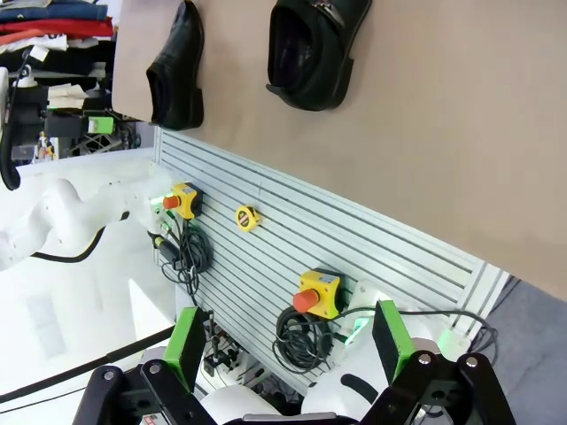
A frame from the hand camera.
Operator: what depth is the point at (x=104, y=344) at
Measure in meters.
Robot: 1.87 m
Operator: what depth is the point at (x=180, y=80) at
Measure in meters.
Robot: 0.52 m
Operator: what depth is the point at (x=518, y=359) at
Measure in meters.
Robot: 1.04 m
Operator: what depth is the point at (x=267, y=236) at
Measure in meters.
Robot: 0.75 m
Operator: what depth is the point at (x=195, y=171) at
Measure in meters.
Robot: 0.89 m
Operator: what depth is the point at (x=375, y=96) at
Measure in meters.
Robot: 0.36 m
